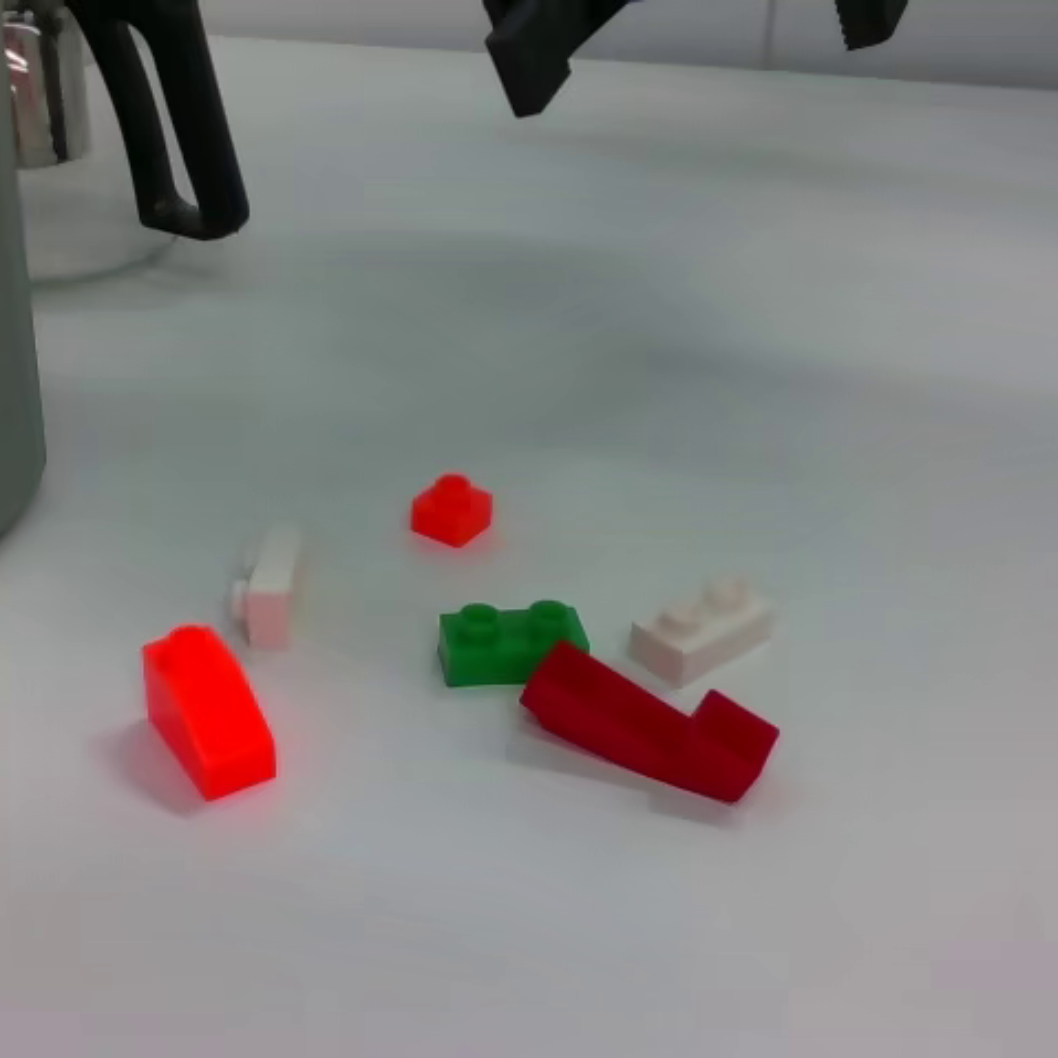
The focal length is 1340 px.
Query: Tell me how wide the small red block near (449, 513) is.
Result: 2 cm
Query: Depth comparison between the small red block near (449, 513) and the black handle near (215, 160): which is farther?
Result: The black handle
